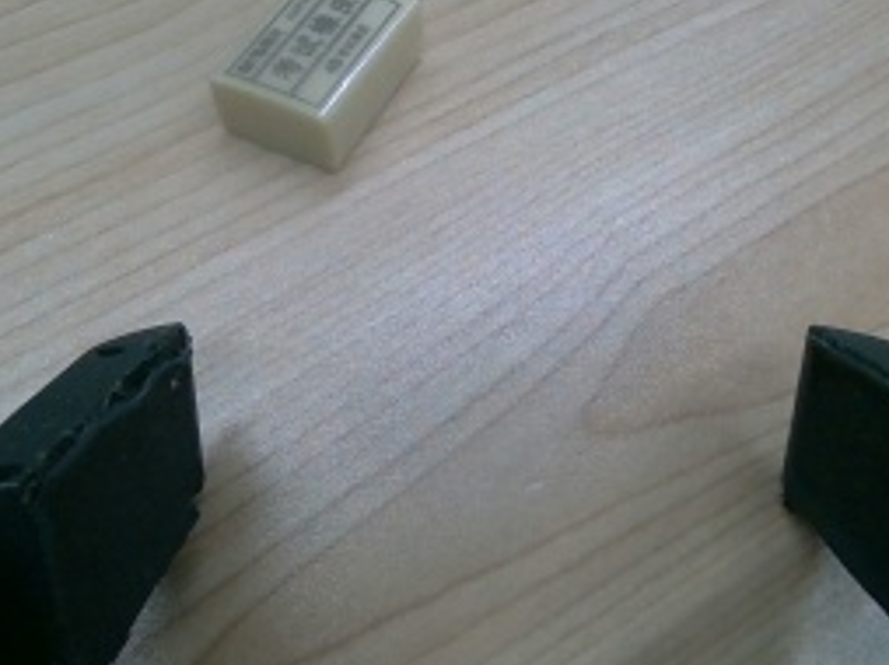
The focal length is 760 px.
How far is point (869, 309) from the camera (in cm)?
11.5
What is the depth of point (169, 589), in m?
0.096
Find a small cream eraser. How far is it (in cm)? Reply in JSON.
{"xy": [309, 82], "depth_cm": 11.9}
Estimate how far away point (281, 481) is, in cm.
10.3
